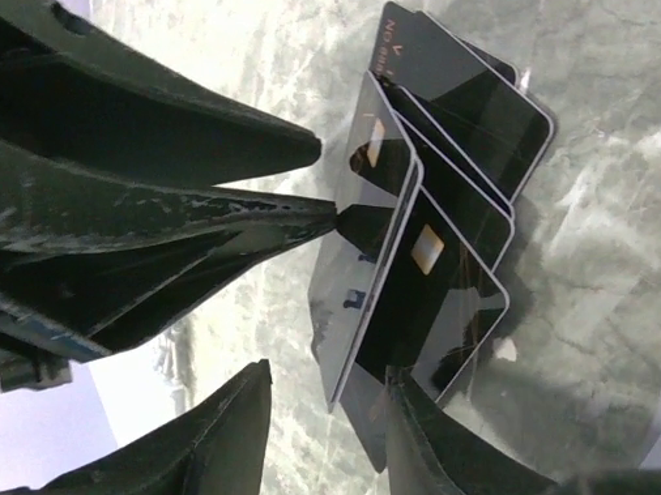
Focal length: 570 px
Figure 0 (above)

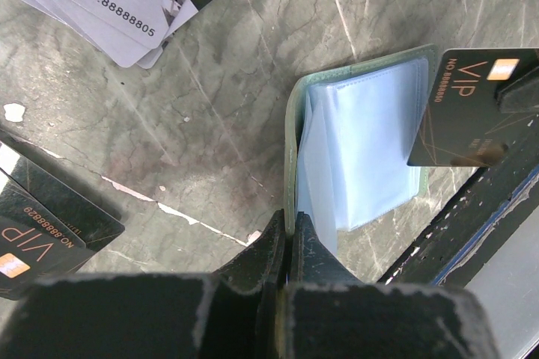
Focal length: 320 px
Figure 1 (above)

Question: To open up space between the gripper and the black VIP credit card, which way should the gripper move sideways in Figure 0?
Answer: Left.

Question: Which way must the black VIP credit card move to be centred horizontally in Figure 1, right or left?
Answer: Left.

